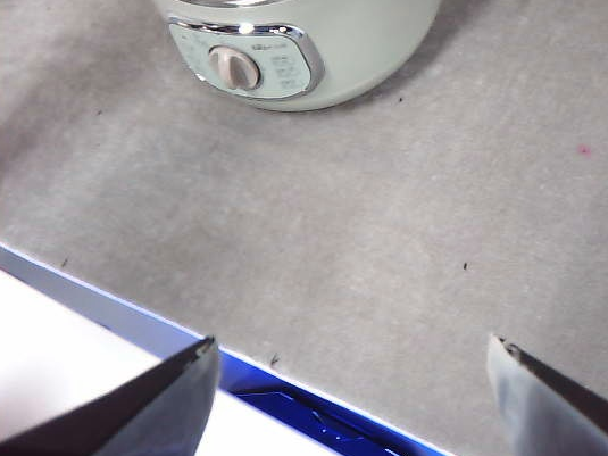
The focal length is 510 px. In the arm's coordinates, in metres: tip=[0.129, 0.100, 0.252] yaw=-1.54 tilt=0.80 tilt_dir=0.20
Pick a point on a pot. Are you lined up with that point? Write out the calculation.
Pot: at (333, 48)
Going straight down, the gripper lands at: (418, 427)
Error right in the image ≈ -0.048 m
Error up in the image ≈ 0.257 m
Image right, in the arm's axes = (cos(yaw), sin(yaw)) = (cos(-1.54), sin(-1.54)) = (0.031, -1.000)
Image up, in the arm's axes = (-sin(yaw), cos(yaw)) = (1.000, 0.031)
Move = error right · image right + error up · image up = -0.048 · (0.031, -1.000) + 0.257 · (1.000, 0.031) = (0.256, 0.056) m
New position = tip + move = (0.129, 0.100) + (0.256, 0.056) = (0.385, 0.156) m
Length of the move = √(0.256² + 0.056²) = 0.262 m
Lined up (within 0.02 m)? 0.262 ≥ 0.02, so no
